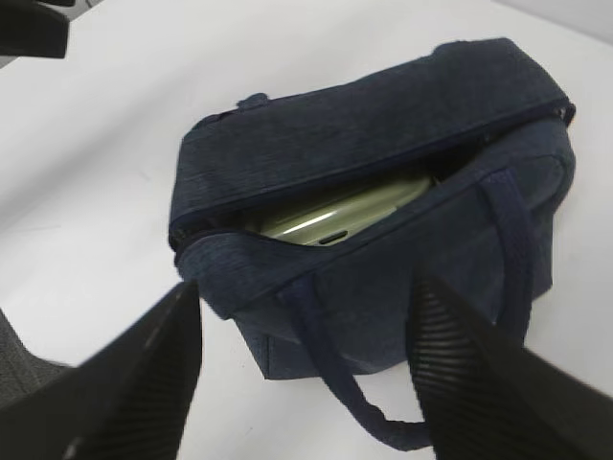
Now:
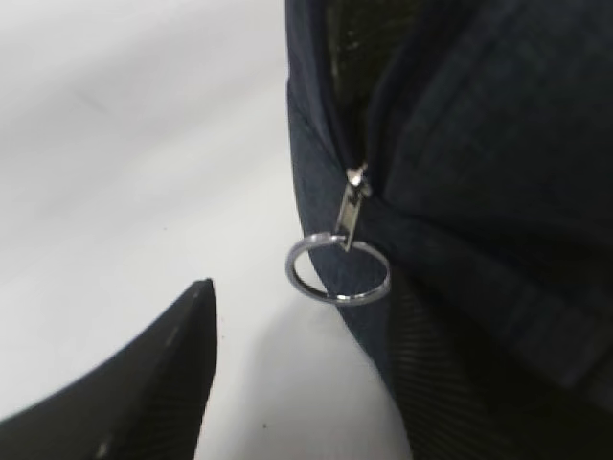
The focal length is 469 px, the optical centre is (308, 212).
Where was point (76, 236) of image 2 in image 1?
[136, 253]
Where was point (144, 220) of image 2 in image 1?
[167, 245]
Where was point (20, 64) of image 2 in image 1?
[106, 141]
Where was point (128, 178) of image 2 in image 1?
[161, 221]
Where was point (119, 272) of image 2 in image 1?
[155, 272]
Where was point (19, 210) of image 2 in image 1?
[111, 238]
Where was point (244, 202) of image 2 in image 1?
hidden
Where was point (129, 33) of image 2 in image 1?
[166, 115]
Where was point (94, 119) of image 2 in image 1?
[145, 182]
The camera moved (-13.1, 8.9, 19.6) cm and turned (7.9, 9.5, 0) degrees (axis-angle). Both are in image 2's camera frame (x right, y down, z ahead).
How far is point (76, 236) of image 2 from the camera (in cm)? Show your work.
In image 1: (136, 253)
Lens distortion: small
Without the rotation = (136, 253) rotated by (-7.9, -9.5, 0) degrees = (36, 326)
Parallax in y = 326 − 236 = 90 px
Pixels from centre = 326 − 212 = 114 px
Depth = (focal length × move down − pixels from centre × move ahead) / parallax = (469 × 8.9 − 114 × 19.6) / 90 = (4174.1 − 2234.4) / 90 = 1939.7 / 90 = 21.6 cm
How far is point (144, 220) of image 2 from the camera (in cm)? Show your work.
In image 1: (167, 245)
Lens distortion: small
Without the rotation = (167, 245) rotated by (-7.9, -9.5, 0) degrees = (73, 316)
Parallax in y = 316 − 220 = 96 px
Pixels from centre = 316 − 212 = 104 px
Depth = (focal length × move down − pixels from centre × move ahead) / parallax = (469 × 8.9 − 104 × 19.6) / 96 = (4174.1 − 2038.4) / 96 = 2135.7 / 96 = 22.2 cm
